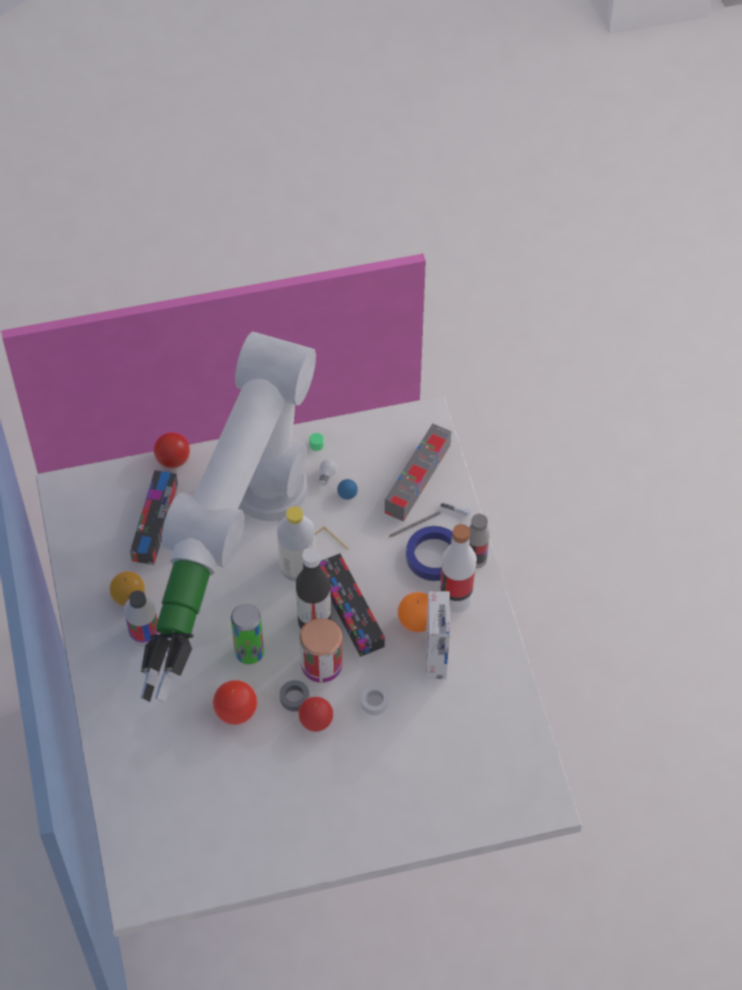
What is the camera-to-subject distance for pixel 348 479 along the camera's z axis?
354.8cm

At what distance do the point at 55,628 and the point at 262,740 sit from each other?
819mm

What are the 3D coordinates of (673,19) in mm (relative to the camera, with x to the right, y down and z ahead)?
(886, -1390, 5526)

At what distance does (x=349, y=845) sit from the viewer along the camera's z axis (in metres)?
3.186

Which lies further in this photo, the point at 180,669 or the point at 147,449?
the point at 147,449

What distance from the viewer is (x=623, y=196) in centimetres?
517.0

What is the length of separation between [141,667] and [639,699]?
4.950 feet

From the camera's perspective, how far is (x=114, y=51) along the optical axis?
5.470 m

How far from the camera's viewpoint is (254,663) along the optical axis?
3369mm

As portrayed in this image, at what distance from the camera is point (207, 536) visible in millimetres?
3238

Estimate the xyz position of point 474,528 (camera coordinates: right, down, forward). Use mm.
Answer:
(186, 60, 3381)

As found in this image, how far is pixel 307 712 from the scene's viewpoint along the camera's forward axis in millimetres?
3262

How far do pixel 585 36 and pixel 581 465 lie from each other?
151.2cm

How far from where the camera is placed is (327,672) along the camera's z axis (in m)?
3.318

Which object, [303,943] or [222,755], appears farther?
[303,943]

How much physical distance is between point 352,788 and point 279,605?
0.384 m

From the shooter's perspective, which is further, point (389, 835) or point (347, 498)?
point (347, 498)
